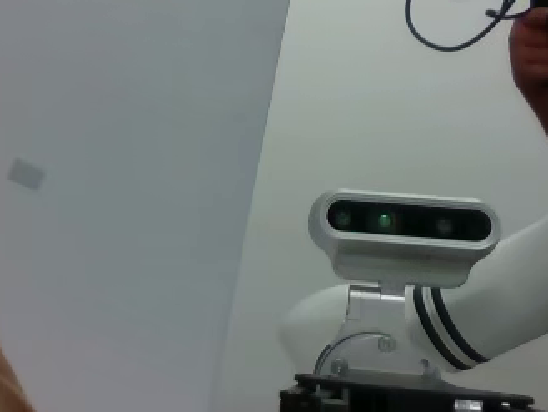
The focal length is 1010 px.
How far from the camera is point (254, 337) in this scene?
5.926 ft

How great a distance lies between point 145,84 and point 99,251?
0.173 metres

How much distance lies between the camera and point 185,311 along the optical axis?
3.373ft

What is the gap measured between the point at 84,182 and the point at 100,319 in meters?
0.138

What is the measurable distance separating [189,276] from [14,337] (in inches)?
7.23

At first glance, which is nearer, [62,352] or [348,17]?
[62,352]

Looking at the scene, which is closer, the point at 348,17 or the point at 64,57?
the point at 64,57

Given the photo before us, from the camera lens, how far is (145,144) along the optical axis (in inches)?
39.50

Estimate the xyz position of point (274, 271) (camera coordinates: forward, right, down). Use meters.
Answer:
(1.799, 0.000, 0.114)

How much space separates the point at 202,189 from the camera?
1021mm

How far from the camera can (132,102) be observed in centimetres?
99.7

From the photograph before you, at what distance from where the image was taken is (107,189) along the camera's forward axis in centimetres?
99.9

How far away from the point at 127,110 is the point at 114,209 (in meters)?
0.099

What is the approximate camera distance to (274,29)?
3.365 feet

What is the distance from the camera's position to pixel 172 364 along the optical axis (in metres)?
1.030

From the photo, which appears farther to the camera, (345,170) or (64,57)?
(345,170)

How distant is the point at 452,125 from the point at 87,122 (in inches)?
38.91

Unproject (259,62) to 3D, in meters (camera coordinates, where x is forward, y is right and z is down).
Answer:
(1.025, -0.015, -0.145)

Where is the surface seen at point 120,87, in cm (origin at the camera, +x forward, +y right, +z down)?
(99.3, -15.1, -11.7)

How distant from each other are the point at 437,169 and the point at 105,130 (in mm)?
963

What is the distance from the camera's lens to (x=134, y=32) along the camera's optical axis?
3.250 feet
